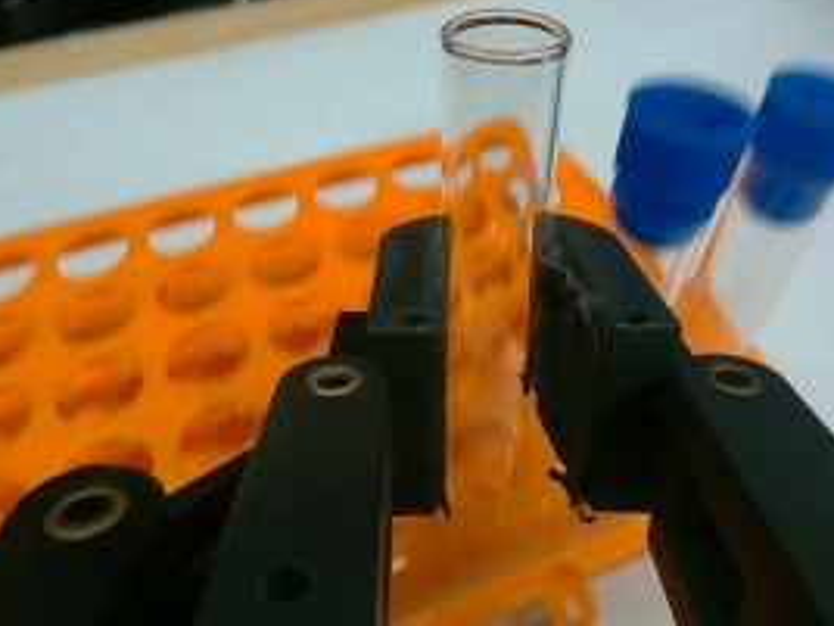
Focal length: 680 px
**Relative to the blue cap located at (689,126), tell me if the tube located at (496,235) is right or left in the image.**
left

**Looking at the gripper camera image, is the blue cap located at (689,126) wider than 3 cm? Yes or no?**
No

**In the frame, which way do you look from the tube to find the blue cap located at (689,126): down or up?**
up

